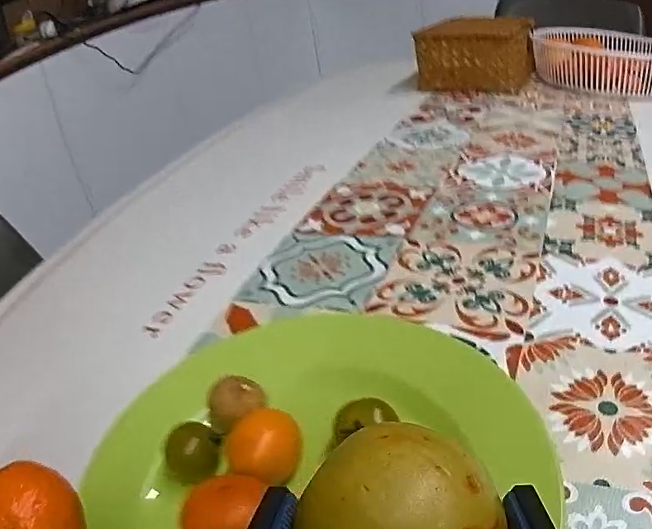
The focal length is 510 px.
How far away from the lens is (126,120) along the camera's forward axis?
1.16m

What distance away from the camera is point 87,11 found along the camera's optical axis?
1.33 m

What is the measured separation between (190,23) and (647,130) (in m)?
1.19

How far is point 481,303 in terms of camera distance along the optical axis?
0.30 meters

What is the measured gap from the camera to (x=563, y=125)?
548 millimetres

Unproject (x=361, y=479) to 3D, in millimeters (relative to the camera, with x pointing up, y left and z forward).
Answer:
(-41, -6, 92)

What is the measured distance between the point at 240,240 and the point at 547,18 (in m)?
1.00

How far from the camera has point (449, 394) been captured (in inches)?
8.75

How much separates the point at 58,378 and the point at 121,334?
0.06 meters

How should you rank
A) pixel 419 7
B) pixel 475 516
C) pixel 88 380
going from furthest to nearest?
1. pixel 419 7
2. pixel 88 380
3. pixel 475 516

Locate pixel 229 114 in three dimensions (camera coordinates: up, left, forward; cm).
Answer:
(46.2, 29.9, 149.1)

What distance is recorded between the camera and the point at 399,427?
0.341 ft

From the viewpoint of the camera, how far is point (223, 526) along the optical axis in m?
0.17

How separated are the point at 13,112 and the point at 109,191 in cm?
33.0

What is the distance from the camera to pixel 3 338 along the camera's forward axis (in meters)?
0.40

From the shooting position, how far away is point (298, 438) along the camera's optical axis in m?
0.21

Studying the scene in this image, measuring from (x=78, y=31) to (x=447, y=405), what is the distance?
117.0cm

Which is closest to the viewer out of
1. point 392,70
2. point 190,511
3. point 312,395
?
point 190,511

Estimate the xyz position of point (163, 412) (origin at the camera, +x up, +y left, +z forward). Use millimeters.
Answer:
(-73, 87, 249)

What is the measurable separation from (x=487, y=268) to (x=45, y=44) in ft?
3.49

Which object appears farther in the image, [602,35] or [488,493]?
[602,35]

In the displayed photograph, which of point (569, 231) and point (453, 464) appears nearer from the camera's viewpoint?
point (453, 464)

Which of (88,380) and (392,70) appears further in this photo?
(392,70)
